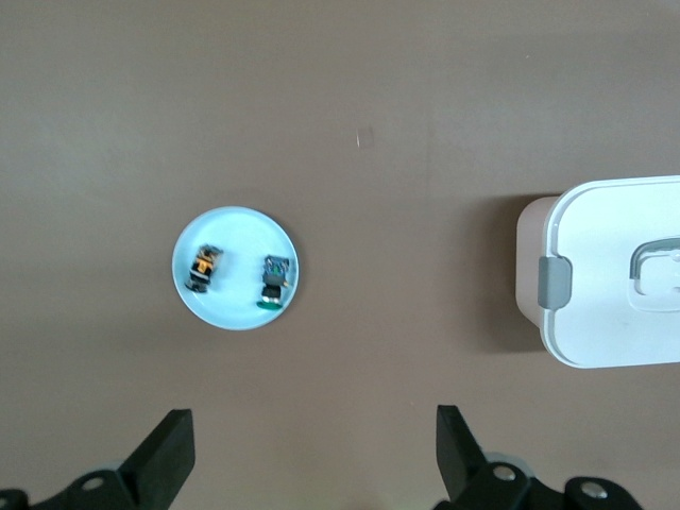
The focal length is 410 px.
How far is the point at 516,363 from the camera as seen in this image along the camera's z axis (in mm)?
676

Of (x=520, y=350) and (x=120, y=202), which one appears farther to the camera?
(x=520, y=350)

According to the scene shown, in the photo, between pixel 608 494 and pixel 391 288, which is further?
pixel 391 288

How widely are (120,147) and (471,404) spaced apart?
67.7 cm

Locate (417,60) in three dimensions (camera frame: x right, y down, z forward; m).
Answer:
(0.106, -0.288, 0.590)

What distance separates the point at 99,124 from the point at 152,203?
130 mm

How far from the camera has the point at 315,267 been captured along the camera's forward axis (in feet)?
2.079

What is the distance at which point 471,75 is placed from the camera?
23.53 inches

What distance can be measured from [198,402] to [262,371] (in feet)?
0.385

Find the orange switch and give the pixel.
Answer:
(204,268)

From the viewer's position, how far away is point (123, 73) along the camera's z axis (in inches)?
22.62

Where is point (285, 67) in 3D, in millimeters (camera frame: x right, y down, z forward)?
(-83, -273, 583)

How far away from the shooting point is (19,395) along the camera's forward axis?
0.644 m

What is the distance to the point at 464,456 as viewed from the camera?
11.5 cm

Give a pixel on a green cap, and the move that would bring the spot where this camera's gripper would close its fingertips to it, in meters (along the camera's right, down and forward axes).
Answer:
(270, 305), offset (-0.097, 0.006, 0.445)

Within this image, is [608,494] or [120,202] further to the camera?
[120,202]

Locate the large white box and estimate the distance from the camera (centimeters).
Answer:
(610, 234), 48.4 centimeters

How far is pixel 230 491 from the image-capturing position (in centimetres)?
68.9

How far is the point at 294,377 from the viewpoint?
0.661 m

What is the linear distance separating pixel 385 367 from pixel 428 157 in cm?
33.5

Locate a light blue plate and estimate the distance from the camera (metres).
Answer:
(235, 225), 0.614 metres
